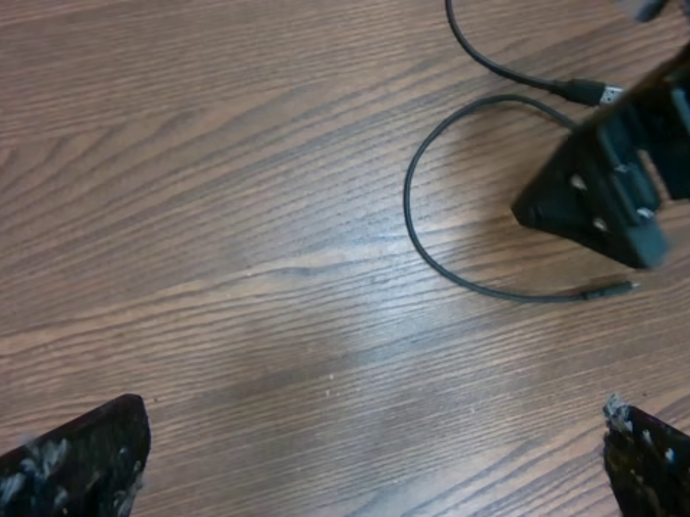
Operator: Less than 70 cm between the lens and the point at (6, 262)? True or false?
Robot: true
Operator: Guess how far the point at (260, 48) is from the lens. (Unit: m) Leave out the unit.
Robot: 0.345
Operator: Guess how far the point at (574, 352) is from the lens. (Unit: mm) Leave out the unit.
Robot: 315
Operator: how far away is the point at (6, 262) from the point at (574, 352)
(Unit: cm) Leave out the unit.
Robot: 38.7
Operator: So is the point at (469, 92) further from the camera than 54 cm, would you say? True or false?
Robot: false
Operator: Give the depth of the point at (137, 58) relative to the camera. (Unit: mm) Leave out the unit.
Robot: 343
